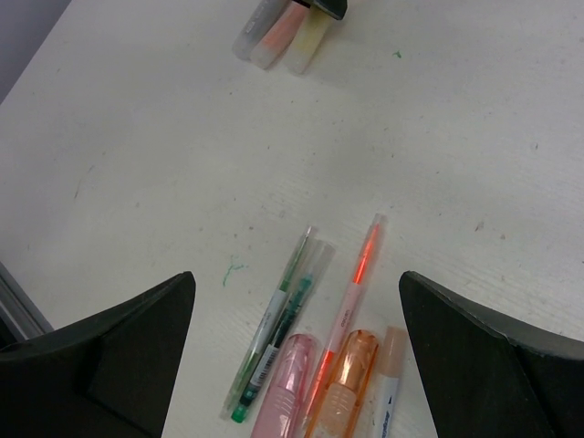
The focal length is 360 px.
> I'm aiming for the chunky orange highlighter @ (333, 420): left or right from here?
right
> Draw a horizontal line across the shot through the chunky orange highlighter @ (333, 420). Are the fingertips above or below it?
above
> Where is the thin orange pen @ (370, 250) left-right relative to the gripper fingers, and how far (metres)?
right by 0.051
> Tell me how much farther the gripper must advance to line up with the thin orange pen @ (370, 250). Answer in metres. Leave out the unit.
0.067
